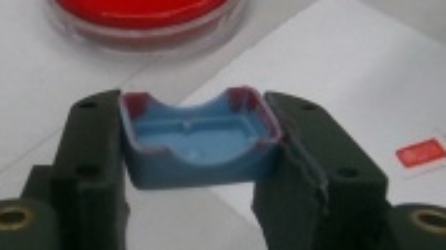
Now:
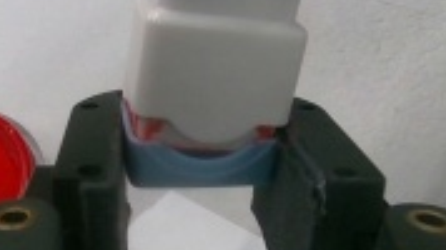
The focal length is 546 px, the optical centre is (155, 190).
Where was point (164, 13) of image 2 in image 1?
out of view
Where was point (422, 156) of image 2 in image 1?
out of view
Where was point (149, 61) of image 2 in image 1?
out of view
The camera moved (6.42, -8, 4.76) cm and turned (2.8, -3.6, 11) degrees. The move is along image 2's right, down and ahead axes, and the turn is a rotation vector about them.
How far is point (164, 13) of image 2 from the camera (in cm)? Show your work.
Match in image 1: out of view, so can't triangulate
Depth ≈ 8.6 cm
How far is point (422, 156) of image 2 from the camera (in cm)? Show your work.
Match in image 1: out of view, so can't triangulate
Depth ≈ 15.2 cm
